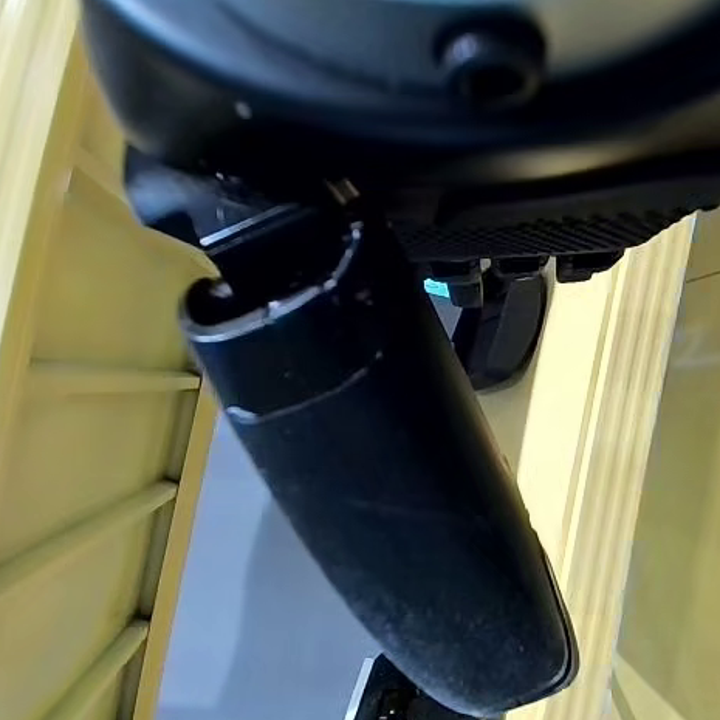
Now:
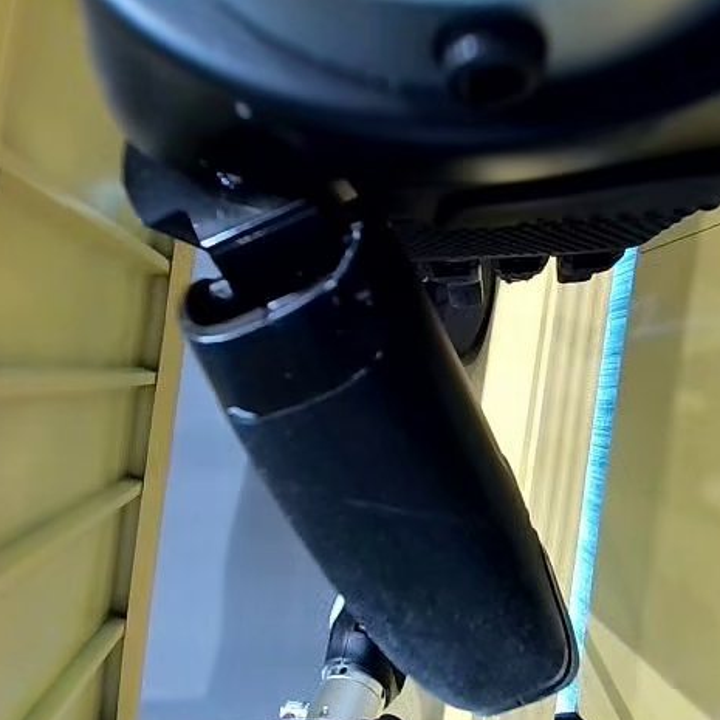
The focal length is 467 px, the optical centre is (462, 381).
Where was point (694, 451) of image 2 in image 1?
out of view
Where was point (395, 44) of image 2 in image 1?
on the gripper
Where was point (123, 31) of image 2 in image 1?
on the gripper
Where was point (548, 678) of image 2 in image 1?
on the gripper
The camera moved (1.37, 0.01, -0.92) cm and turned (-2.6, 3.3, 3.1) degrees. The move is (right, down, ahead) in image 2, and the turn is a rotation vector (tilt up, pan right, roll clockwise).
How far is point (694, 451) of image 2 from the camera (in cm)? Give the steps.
Same point in image 1: out of view, so can't triangulate
Depth by eye: about 64.9 cm
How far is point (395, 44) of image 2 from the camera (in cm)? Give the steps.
Same point in image 1: it moves with the camera, so can't triangulate
Depth by eye: about 4.3 cm
